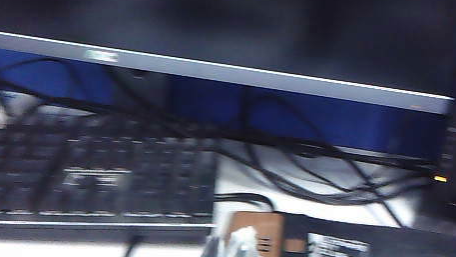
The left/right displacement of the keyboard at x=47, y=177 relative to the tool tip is 19 cm to the left.
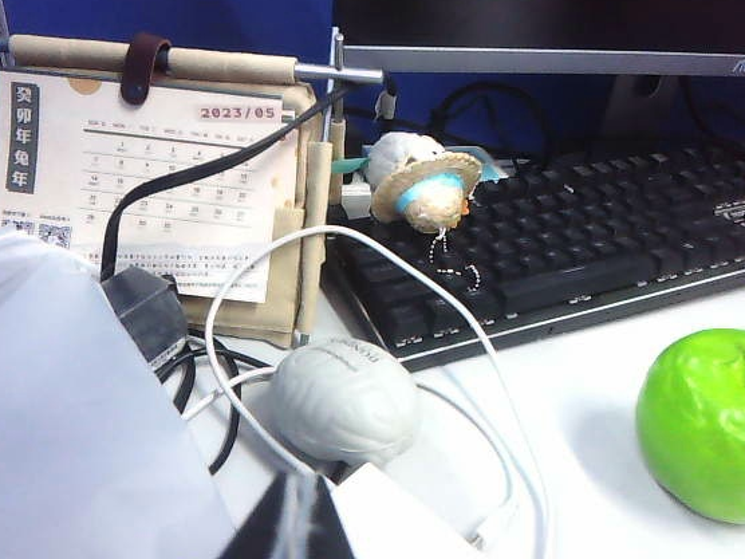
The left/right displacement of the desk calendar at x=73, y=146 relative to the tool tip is 15 cm to the left.
